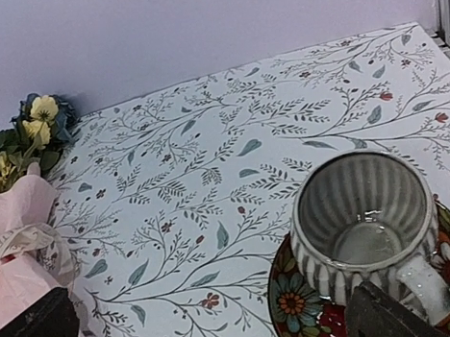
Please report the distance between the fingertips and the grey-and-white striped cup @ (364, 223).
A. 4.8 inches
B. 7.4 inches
B. 7.4 inches
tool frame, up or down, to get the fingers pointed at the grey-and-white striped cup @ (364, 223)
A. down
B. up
A. down
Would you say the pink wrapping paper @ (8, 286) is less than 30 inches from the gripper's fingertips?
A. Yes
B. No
A. Yes
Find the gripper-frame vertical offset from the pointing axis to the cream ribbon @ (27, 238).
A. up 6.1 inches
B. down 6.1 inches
B. down 6.1 inches
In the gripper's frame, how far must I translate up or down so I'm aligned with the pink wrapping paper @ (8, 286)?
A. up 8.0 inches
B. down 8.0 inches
B. down 8.0 inches
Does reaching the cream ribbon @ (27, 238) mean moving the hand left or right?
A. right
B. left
B. left
